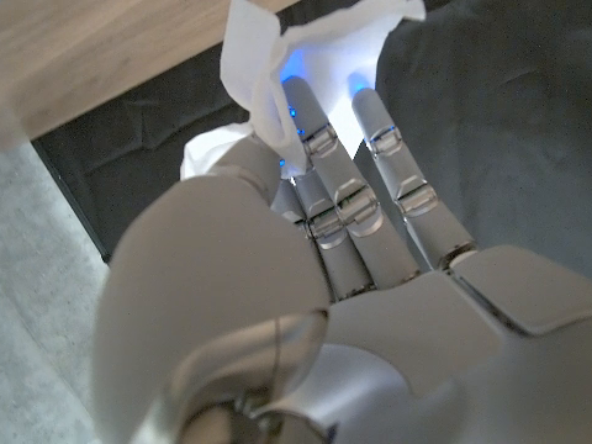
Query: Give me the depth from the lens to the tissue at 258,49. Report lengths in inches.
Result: 4.2 in
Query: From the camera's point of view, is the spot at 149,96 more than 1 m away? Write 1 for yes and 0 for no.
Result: 0
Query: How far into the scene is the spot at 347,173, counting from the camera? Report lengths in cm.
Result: 10.4 cm
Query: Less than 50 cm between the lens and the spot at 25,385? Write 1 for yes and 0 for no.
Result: 0
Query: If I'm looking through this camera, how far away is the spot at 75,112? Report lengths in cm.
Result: 62.6 cm
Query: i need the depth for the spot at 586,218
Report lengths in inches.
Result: 12.5 in
